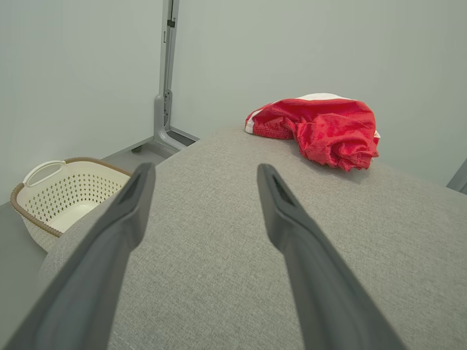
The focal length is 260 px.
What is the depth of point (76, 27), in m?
0.612
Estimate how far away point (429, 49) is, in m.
0.592
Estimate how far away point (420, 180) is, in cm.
43.7
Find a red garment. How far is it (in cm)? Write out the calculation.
Pixel: (328, 120)
Edges: (257, 110), (377, 143)
Size in pixels = √((377 - 257)² + (143 - 110)²) = 124 px
Actual size ≈ 20.0 cm
Distance from the camera = focal length × actual size / size in pixels = 260 × 20.0 / 124 = 41.9 cm
